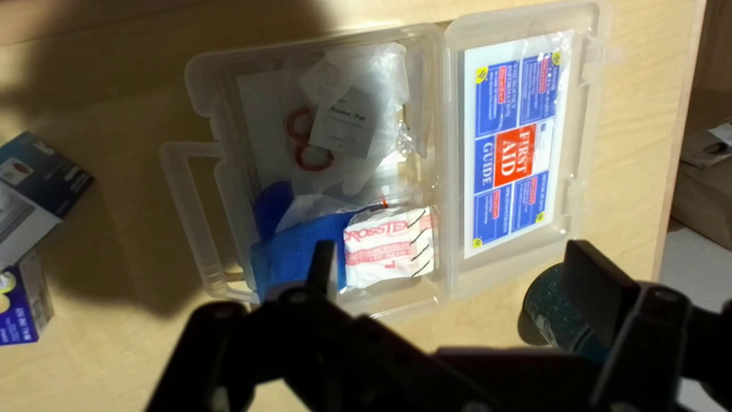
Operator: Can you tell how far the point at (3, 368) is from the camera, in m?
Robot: 0.361
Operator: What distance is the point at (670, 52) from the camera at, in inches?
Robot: 16.4
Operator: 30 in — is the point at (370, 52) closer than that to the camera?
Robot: Yes
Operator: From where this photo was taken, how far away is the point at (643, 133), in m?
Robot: 0.453
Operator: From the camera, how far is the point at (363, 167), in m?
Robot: 0.358
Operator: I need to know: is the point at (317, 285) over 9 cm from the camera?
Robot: Yes
